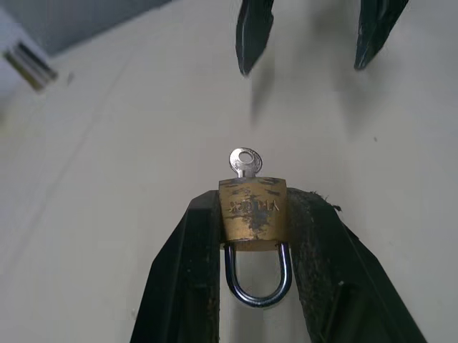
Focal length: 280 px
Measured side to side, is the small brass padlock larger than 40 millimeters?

Nope

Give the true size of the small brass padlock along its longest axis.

About 53 millimeters

